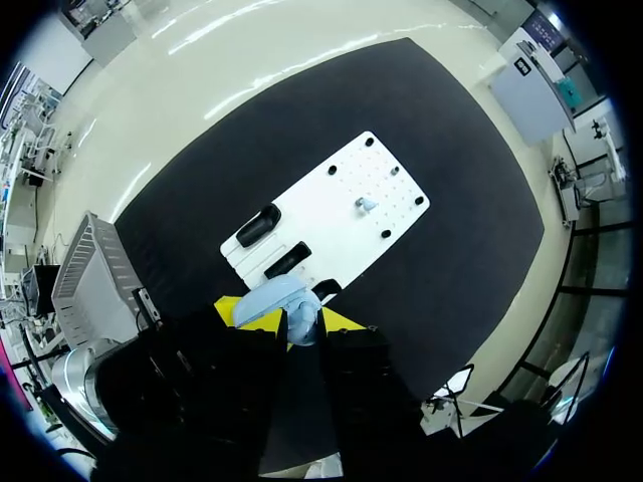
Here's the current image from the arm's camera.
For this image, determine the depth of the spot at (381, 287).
291 millimetres or so.
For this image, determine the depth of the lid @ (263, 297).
106 millimetres or so.
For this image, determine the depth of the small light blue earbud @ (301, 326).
105 millimetres or so.
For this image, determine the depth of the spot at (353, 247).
292 millimetres or so.
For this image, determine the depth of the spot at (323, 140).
311 millimetres or so.
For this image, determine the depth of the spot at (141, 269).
283 millimetres or so.
